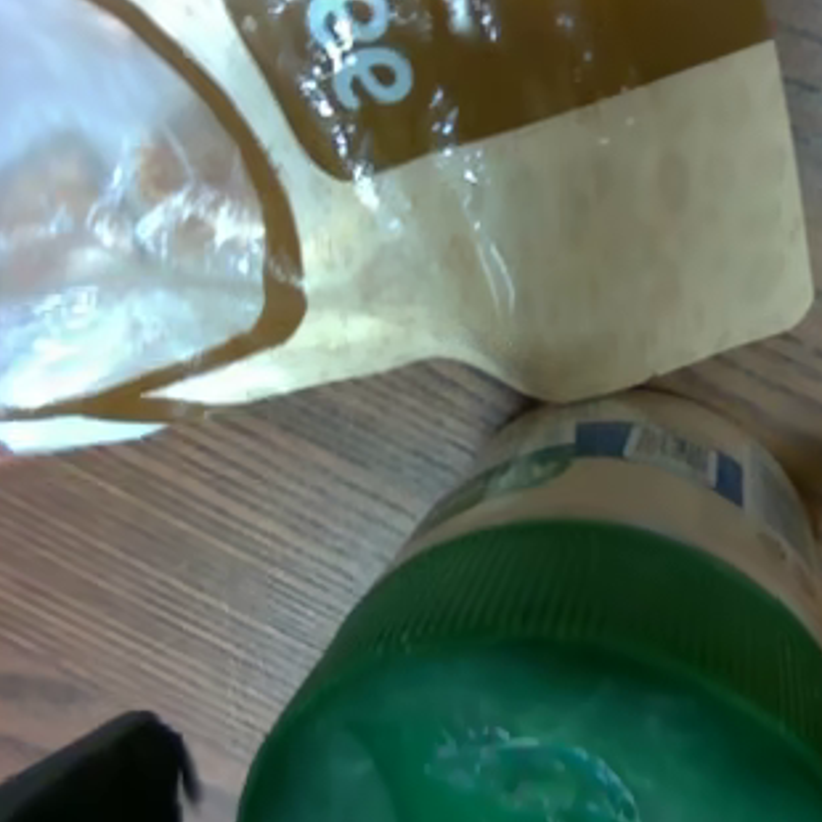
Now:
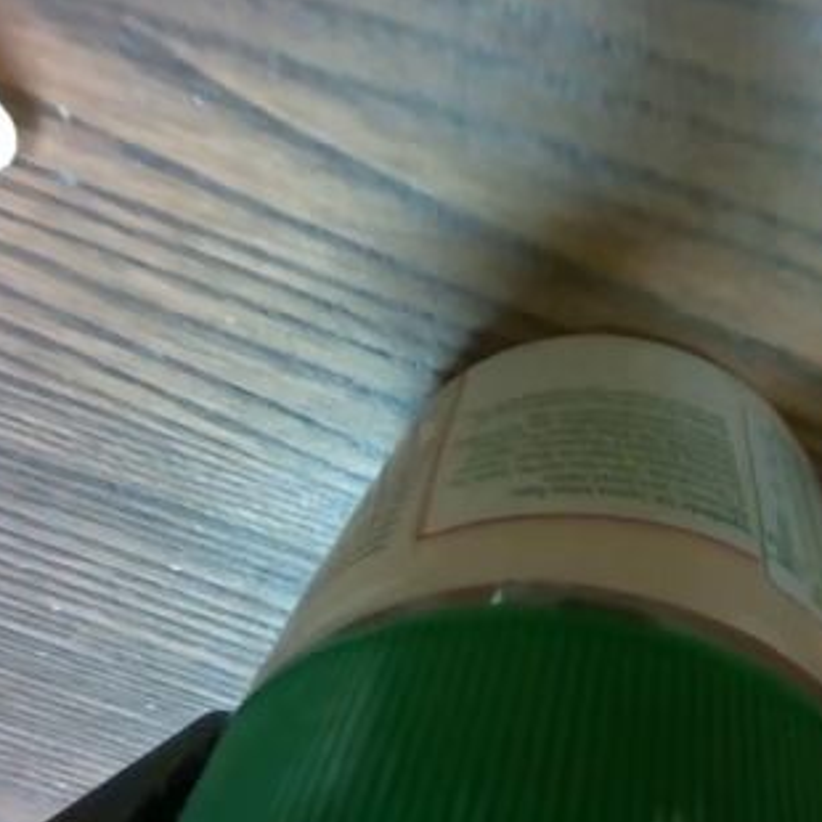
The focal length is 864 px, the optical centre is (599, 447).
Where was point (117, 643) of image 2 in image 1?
hidden
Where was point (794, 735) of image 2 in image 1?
on the gripper
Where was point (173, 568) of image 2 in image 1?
hidden
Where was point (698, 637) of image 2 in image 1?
on the gripper
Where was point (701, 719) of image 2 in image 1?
on the gripper
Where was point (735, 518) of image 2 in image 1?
moved
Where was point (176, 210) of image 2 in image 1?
out of view
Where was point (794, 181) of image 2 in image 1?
out of view
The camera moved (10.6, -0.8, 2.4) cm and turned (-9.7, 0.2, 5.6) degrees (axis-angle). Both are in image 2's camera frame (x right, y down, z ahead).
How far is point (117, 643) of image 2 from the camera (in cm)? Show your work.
In image 1: hidden, so can't triangulate
Depth by eye ≈ 16.2 cm
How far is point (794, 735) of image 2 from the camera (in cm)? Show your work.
In image 1: it moves with the camera, so can't triangulate
Depth by eye ≈ 6.6 cm
